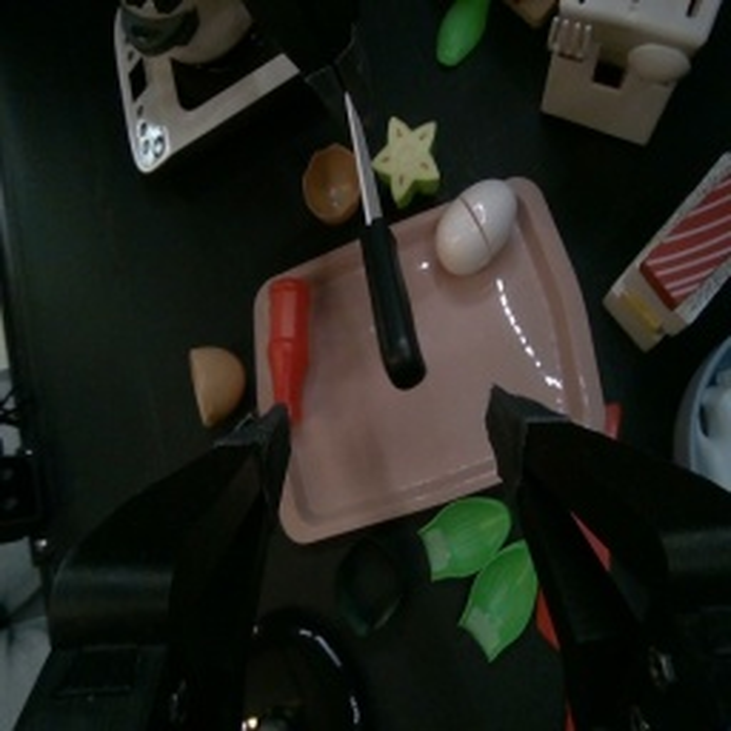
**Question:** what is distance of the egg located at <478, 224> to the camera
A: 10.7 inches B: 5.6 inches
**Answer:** A

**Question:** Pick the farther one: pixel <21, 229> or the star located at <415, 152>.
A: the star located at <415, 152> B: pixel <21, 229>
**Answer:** B

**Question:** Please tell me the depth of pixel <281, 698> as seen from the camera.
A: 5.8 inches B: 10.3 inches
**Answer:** B

